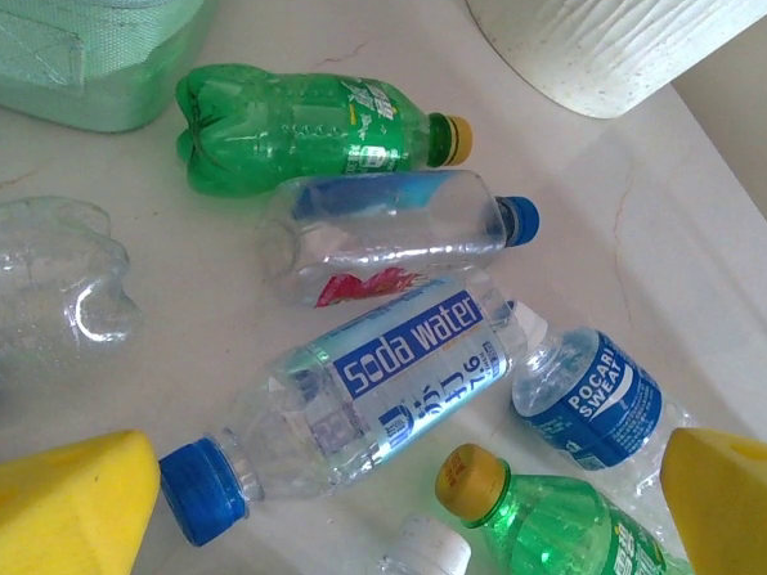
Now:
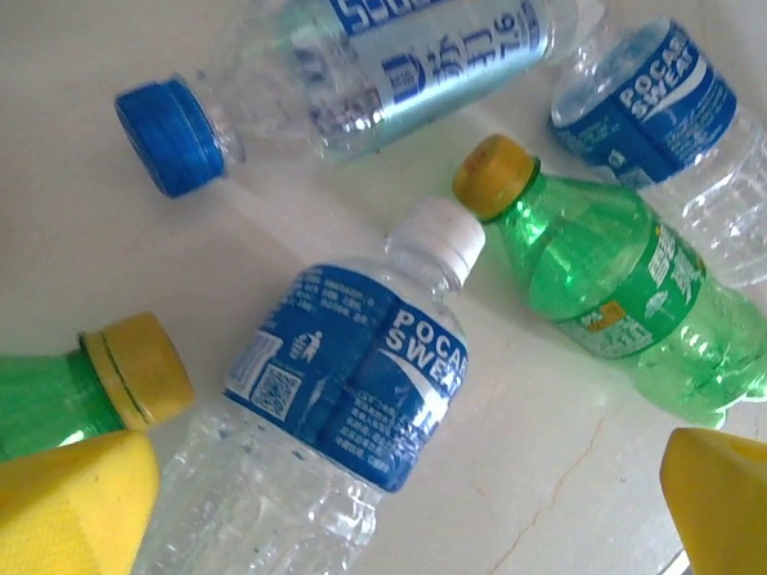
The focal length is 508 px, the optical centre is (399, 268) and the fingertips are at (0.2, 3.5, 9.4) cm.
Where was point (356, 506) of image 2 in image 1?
out of view
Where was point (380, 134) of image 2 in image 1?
[377, 467]
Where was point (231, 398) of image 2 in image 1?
out of view
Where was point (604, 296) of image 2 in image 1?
out of view
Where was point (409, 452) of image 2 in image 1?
out of view
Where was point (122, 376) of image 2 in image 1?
out of view
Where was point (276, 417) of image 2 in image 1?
out of view
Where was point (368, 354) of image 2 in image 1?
out of view
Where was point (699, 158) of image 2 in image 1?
[641, 446]
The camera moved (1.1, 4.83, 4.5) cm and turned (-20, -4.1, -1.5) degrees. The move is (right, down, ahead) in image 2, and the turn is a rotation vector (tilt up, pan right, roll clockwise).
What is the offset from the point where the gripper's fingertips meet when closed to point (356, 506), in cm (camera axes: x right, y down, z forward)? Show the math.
In image 1: out of view, so can't triangulate
Estimated depth ≈ 13.5 cm
Right of the camera = (x − centre x) × depth ÷ focal length = (356 − 399) × 13.5 ÷ 508 = -1.1 cm
Down from the camera = (y − centre y) × depth ÷ focal length = (506 − 268) × 13.5 ÷ 508 = 6.3 cm
From the fingertips = (right, down, depth) − fingertips = (-1.1, 6.3, 13.5) − (0.2, 3.5, 9.4) = (-1.3, 2.8, 4.1) cm
Would closing now pinch that exact spot? no
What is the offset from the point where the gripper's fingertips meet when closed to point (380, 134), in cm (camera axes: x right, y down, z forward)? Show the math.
In image 1: (377, 467)
Lens distortion: small
Without the rotation = (377, 467) rotated by (20, 4.1, 1.5) degrees = (411, 280)
Parallax in y = 280 − 134 = 146 px
Pixels from centre = 280 − 268 = 12 px
Depth = (focal length × move down − pixels from centre × move ahead) ÷ parallax = (508 × 4.83 − 12 × 4.5) ÷ 146 = (2453.64 − 54) ÷ 146 = 2399.64 ÷ 146 = 16.4 cm
Right of the camera = (x − centre x) × depth ÷ focal length = (380 − 399) × 16.4 ÷ 508 = -0.6 cm
Down from the camera = (y − centre y) × depth ÷ focal length = (134 − 268) × 16.4 ÷ 508 = -4.3 cm
From the fingertips = (right, down, depth) − fingertips = (-0.6, -4.3, 16.4) − (0.2, 3.5, 9.4) = (-0.8, -7.8, 7.0) cm
Would closing now pinch that exact spot? no
